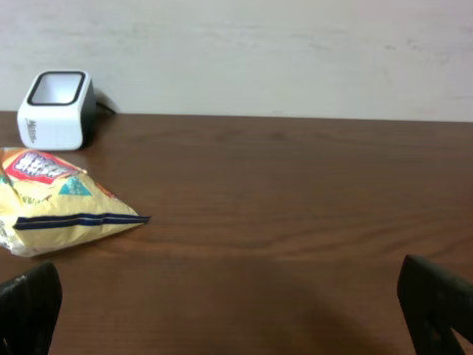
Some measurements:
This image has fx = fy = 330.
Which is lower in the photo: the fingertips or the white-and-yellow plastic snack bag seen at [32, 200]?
the fingertips
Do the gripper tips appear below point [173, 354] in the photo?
no
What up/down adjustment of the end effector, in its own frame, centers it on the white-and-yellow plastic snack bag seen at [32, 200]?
down: 8.0 cm
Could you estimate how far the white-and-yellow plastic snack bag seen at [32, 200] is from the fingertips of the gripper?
27.3 cm
